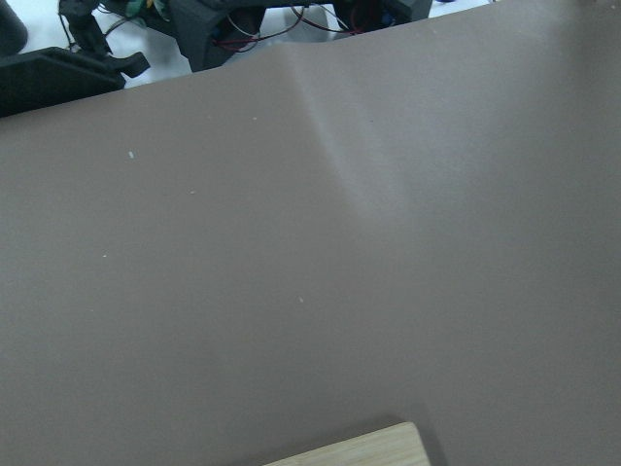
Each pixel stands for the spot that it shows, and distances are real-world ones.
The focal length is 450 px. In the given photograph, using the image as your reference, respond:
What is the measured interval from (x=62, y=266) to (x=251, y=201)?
0.15 metres

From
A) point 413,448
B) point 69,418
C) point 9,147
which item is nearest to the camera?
point 413,448

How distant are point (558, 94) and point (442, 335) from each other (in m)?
0.25

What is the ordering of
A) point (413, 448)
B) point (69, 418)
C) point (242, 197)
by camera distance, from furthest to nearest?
point (242, 197) → point (69, 418) → point (413, 448)

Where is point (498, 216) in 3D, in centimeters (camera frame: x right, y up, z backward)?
(15.0, 1.3, -36.2)

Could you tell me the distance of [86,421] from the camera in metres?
0.31

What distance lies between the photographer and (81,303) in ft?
1.12

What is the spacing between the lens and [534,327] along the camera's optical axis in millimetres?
327

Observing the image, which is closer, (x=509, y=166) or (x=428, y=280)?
(x=428, y=280)

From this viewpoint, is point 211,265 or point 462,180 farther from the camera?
point 462,180

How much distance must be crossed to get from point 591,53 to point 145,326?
0.47m

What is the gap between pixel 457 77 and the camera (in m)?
0.42

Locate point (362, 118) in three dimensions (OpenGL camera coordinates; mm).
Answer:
(46, 102, -402)

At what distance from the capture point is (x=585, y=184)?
0.37 m

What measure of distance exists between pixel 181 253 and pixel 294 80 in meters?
0.19

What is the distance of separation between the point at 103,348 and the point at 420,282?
239 mm

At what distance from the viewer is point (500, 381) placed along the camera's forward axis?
1.026 feet

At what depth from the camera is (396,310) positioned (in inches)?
13.15

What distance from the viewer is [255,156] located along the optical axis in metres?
0.39

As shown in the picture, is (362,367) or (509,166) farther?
(509,166)

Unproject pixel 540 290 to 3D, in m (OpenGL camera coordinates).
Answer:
(0.172, -0.043, -0.337)

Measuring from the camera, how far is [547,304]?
0.33 metres

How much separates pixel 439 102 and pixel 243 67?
0.606ft
